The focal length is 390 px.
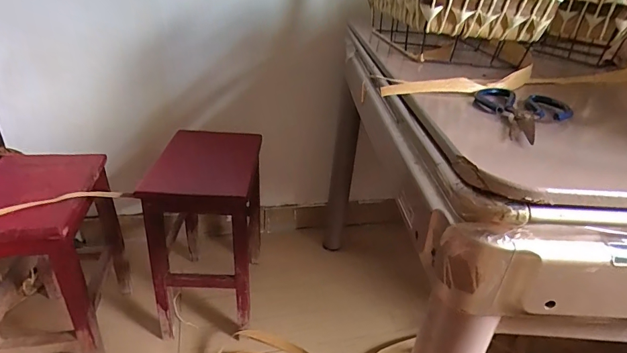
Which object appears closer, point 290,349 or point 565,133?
point 565,133

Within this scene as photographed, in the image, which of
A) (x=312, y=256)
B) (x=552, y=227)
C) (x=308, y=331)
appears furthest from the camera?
(x=312, y=256)

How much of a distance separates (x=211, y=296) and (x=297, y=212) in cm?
44.0

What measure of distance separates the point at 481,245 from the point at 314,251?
1145 mm

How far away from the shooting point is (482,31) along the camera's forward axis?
62.0 centimetres

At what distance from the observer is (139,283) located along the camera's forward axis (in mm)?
1158

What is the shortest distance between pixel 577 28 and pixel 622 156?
0.28 meters

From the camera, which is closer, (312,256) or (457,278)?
(457,278)

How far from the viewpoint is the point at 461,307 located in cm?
35.0

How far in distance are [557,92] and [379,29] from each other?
38.5 cm

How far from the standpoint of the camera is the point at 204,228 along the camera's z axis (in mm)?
1349

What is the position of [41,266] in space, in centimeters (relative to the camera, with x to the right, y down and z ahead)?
(-74.4, 24.7, 107.0)

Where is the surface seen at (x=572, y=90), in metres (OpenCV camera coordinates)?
(0.508, -0.169, 0.764)

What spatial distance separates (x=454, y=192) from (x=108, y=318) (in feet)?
3.58

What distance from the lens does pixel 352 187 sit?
1.48 m

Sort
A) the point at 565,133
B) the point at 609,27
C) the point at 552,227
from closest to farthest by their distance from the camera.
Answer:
the point at 552,227, the point at 609,27, the point at 565,133

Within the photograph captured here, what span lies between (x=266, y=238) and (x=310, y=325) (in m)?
0.38

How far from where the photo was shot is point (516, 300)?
33.6 cm

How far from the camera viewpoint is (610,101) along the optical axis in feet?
2.51

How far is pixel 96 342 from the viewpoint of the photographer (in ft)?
2.78

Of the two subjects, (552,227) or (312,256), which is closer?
(552,227)

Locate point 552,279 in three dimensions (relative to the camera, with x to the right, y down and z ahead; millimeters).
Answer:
(197, 85, 322)

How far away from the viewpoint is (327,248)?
4.715 ft
